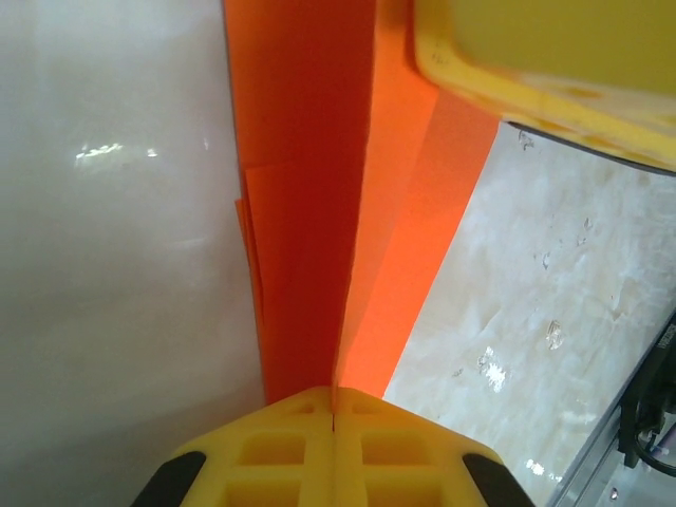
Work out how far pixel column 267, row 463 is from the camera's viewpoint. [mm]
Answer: 73
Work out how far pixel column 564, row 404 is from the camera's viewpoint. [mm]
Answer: 221
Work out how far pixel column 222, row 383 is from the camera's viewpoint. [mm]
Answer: 84
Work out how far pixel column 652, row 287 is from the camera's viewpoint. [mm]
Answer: 309
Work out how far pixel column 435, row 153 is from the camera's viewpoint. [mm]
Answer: 115
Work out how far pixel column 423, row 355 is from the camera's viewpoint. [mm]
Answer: 128
